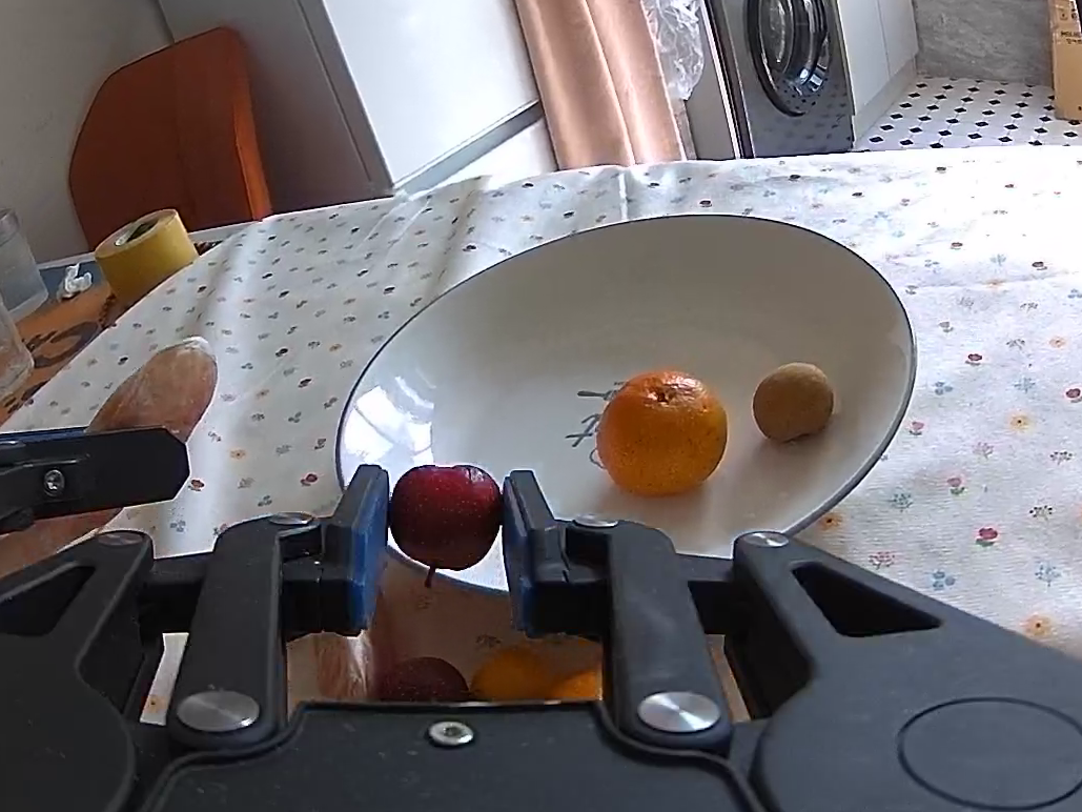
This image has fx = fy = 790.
If you guide a person facing the camera toward the brown round fruit @ x=792, y=402 by clock directions, with 12 straight ahead, is it closer to 9 o'clock or 3 o'clock?
Answer:
9 o'clock
Spin the picture half a turn in its own plane. Which side of the large orange @ x=664, y=430 is the dark red fruit @ x=424, y=677 on then, right or left?
Answer:
Right
If I'm looking into the lens and want the brown round fruit @ x=792, y=402 moved next to the small yellow fruit @ x=511, y=677, do I move it to my left or right?
Answer:
Right
